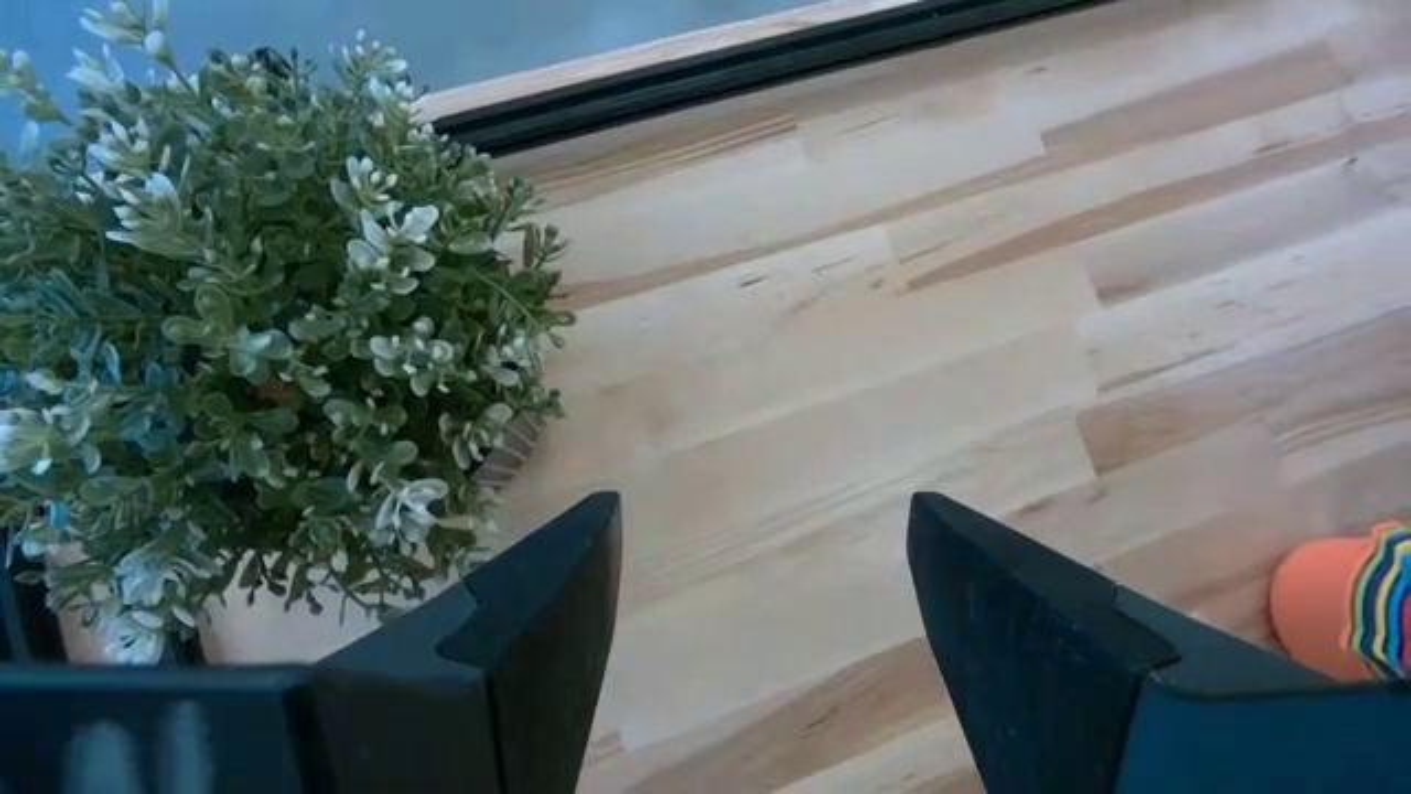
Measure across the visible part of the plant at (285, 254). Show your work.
True size ≈ 15.6 cm
Edges: (285, 58), (285, 603)
Size in pixels = 603 - 58 = 545 px
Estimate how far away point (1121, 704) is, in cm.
6.1
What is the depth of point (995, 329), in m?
0.41
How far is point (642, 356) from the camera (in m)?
0.38
